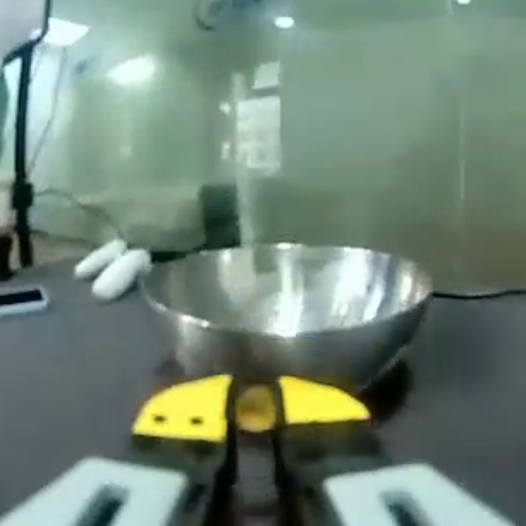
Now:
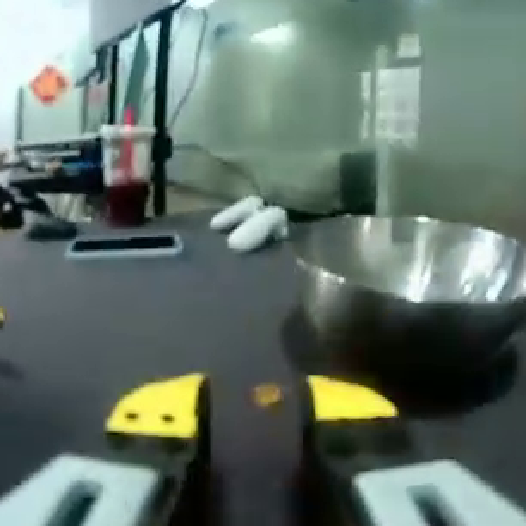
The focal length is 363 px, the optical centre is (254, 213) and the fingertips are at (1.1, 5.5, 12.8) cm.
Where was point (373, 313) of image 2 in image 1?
[243, 352]
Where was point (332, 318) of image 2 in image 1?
[200, 363]
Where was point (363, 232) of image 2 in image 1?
[224, 267]
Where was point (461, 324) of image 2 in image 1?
[341, 349]
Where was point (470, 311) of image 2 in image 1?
[348, 336]
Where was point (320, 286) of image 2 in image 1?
[183, 330]
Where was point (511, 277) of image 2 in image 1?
[387, 293]
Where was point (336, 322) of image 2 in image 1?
[204, 366]
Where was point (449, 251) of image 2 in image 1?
[317, 275]
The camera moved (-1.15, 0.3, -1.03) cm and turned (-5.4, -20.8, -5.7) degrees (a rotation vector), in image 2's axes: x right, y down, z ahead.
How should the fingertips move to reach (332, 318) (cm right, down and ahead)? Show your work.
Match in image 1: (200, 363)
Lens distortion: too large to triangulate
Depth by eye ≈ 19.3 cm
Right of the camera ≈ 4.4 cm
Down from the camera ≈ 5.9 cm
Offset = (right, down, depth) − fingertips = (4.4, 5.9, 19.3) − (1.1, 5.5, 12.8) = (3.3, 0.4, 6.5) cm
Between the fingers? no
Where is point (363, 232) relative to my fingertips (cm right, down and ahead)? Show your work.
Match in image 1: (224, 267)
Lens distortion: small
Corrected for the turn = (224, 267) rotated by (5.4, 20.8, 5.7) degrees = (354, 237)
Parallax in x = 354 − 363 = -9 px, too small to triangulate
Depth by eye ≈ 32.2 cm
Right of the camera ≈ 10.0 cm
Down from the camera ≈ 1.8 cm
Offset = (right, down, depth) − fingertips = (10.0, 1.8, 32.2) − (1.1, 5.5, 12.8) = (8.9, -3.7, 19.4) cm
Between the fingers? no
